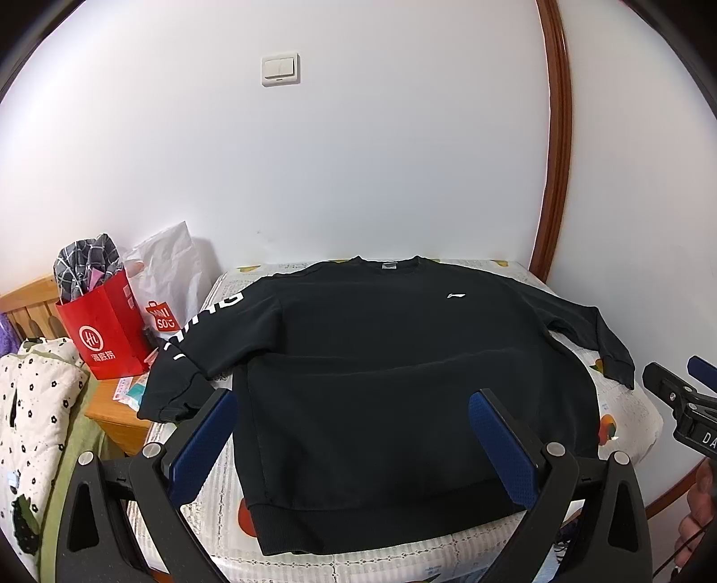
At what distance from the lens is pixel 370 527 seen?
20.6 cm

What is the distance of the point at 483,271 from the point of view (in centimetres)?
66.5

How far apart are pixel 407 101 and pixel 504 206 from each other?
41.4 centimetres

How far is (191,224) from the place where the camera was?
61.5cm

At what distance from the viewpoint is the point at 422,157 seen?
0.598m

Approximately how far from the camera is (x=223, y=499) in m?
0.224

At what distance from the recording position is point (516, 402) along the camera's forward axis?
314 mm

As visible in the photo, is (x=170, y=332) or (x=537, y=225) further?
(x=537, y=225)

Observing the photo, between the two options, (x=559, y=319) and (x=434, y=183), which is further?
(x=434, y=183)

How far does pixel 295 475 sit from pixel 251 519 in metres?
0.073

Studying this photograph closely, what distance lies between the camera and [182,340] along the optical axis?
1.509 feet

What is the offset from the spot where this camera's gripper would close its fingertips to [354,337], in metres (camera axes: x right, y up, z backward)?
(0.002, -0.009, -0.323)

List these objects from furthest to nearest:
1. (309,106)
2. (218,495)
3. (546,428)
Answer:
(309,106)
(546,428)
(218,495)

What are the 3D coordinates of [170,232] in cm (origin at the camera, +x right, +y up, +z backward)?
(-43.7, 18.6, -53.2)

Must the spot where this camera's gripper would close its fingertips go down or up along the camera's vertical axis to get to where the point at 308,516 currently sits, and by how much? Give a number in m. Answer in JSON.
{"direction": "down", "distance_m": 0.169}

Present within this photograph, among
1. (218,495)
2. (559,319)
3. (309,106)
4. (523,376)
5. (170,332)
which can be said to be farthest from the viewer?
(170,332)

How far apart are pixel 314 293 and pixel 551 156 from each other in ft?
2.673

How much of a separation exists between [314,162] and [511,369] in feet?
1.959

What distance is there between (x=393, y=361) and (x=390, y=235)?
1.340 ft

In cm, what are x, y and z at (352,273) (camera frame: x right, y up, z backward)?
(-0.4, 8.5, -63.0)

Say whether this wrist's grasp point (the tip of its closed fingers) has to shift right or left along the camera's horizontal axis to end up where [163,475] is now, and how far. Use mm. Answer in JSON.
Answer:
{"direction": "left", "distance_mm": 54}

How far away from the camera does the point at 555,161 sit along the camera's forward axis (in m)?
0.567

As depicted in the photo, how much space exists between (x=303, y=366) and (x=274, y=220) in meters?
0.422

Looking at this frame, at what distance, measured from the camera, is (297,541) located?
0.186m

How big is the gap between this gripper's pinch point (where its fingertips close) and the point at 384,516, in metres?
0.191

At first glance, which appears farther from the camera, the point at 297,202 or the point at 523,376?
the point at 297,202

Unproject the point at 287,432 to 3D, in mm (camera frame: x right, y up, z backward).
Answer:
(-79, -145, -297)
